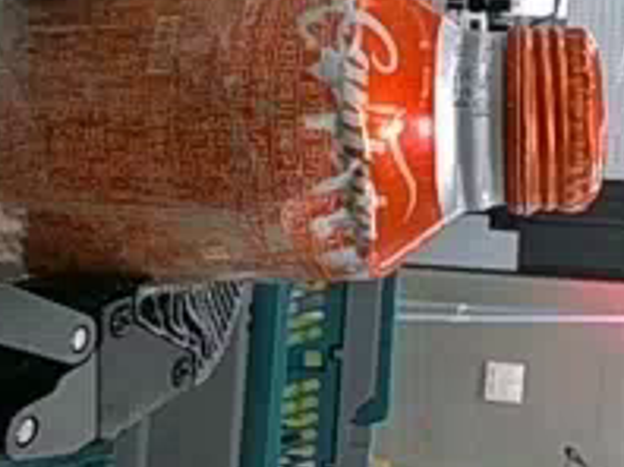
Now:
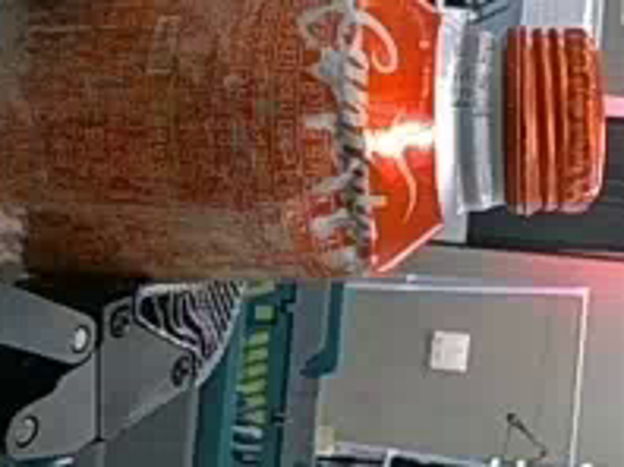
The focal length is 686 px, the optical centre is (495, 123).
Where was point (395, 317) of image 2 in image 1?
[446, 349]
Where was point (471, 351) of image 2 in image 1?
[525, 382]
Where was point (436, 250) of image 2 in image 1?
[485, 279]
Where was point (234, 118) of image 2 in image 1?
moved
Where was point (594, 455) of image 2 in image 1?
out of view
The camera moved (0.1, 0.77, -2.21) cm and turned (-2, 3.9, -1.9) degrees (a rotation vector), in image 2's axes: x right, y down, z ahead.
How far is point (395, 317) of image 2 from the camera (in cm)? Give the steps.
Same point in image 1: (446, 349)
Lens distortion: small
Without the rotation = (446, 349) rotated by (2, -3.9, 1.9) degrees = (392, 322)
Disparity in y = 322 - 317 = 5 px, too small to triangulate
Estimated depth ≈ 232.9 cm
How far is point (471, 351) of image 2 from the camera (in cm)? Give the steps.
Same point in image 1: (525, 382)
Lens distortion: small
Without the rotation = (525, 382) rotated by (2, -3.9, 1.9) degrees = (470, 355)
Disparity in y = 355 - 351 = 4 px, too small to triangulate
Estimated depth ≈ 233.1 cm
